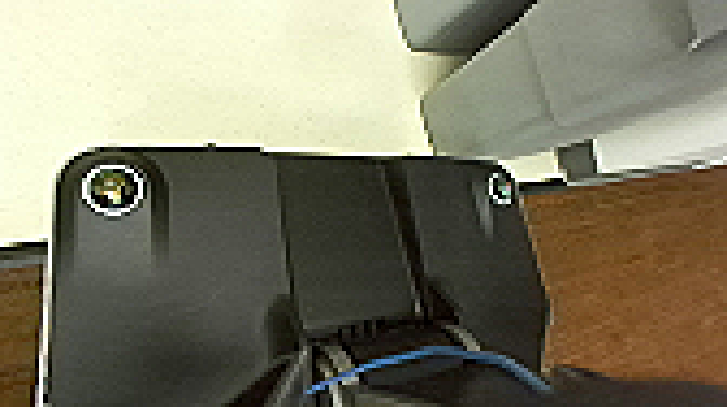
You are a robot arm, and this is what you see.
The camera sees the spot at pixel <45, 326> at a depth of 35.9 centimetres.
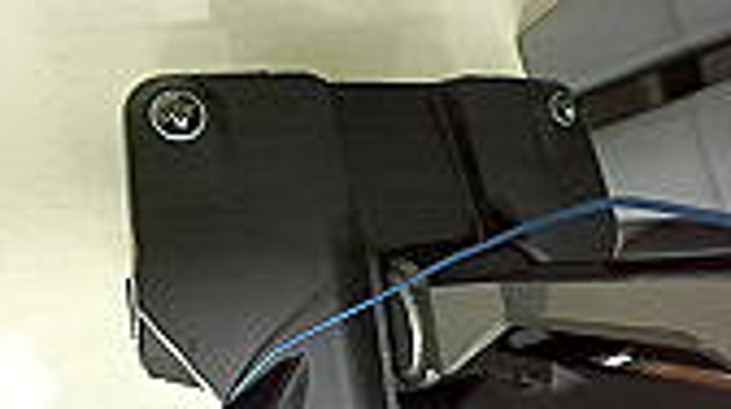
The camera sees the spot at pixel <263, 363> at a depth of 37.4 centimetres.
